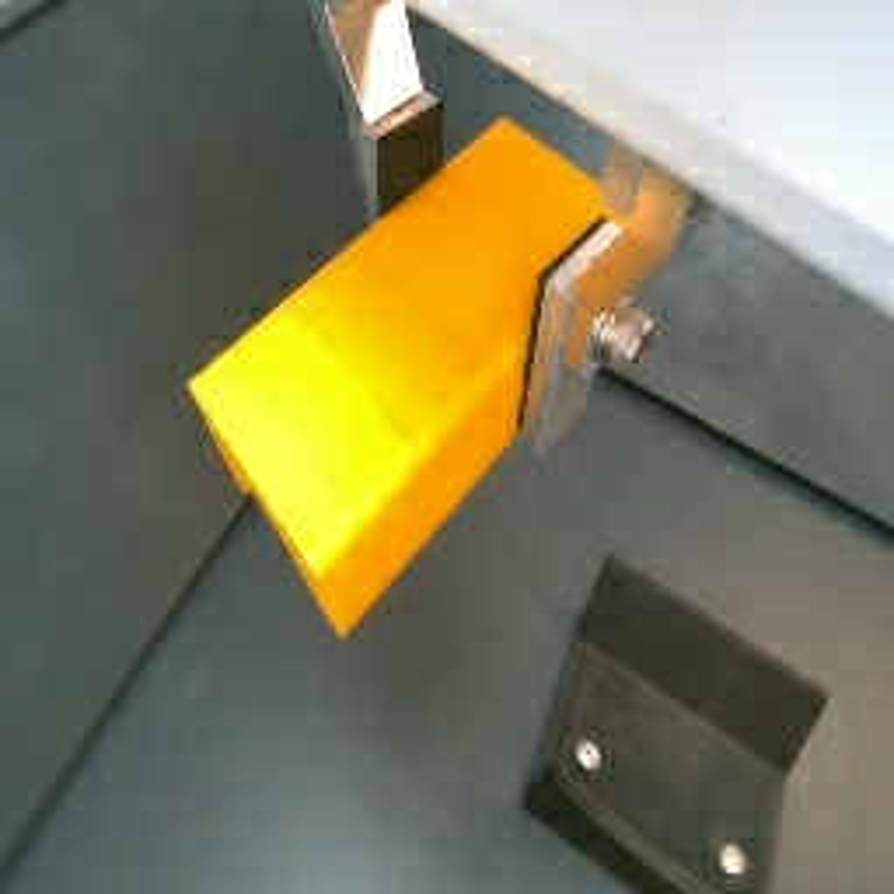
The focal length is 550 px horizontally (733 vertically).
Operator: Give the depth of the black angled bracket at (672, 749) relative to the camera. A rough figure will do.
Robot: 0.29m
